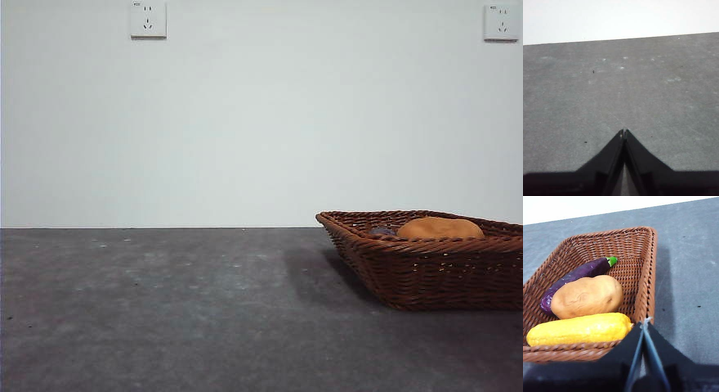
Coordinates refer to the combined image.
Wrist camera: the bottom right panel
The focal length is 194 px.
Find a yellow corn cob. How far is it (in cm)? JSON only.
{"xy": [578, 329], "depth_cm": 22.0}
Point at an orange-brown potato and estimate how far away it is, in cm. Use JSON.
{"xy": [587, 296], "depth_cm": 24.0}
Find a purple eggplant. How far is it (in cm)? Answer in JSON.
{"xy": [578, 274], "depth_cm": 30.7}
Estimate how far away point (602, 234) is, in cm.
39.8
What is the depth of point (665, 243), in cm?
46.0
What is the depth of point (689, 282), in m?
0.34
